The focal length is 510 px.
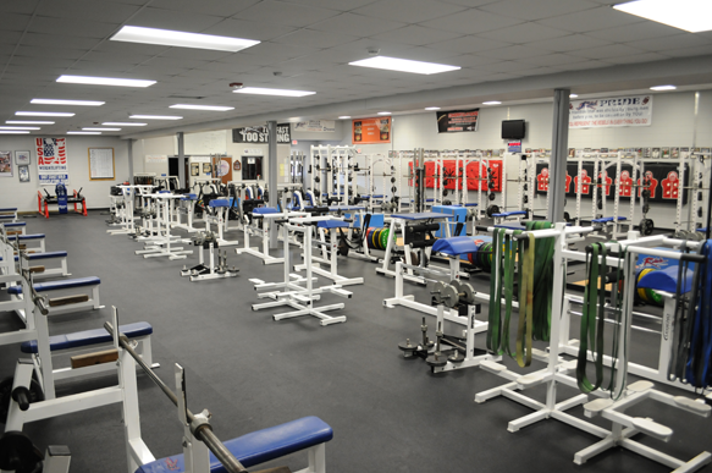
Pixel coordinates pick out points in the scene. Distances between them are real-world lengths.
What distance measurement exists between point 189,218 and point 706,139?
11569 mm

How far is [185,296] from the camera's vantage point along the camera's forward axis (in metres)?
6.62

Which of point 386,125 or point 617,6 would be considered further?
point 386,125

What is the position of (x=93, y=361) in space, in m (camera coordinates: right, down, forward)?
(-1.91, 0.91, 3.73)

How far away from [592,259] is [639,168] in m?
10.3

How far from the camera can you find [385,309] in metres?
5.98

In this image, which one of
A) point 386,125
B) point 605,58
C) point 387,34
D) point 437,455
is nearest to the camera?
point 437,455

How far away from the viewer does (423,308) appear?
5810 millimetres

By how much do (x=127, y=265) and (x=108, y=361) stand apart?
5.10 meters

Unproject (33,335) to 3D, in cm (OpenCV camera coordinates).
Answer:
(-236, 73, 376)

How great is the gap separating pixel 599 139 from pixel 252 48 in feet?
34.7

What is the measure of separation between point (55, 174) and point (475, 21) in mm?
18000

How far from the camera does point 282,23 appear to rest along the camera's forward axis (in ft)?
12.5

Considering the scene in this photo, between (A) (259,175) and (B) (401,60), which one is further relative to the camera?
(A) (259,175)

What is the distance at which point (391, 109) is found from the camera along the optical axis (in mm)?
8431

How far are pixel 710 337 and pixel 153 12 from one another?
3906 millimetres

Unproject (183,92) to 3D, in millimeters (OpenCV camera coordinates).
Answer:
(-2519, -2108, 7516)

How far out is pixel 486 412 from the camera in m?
3.51

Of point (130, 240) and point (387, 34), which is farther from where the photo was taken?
point (130, 240)

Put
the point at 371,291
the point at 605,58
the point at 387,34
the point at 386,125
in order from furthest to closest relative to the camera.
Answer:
the point at 386,125 > the point at 371,291 > the point at 605,58 > the point at 387,34

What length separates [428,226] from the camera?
6225 millimetres

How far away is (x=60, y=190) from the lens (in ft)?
55.6

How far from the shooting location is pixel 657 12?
11.5 ft
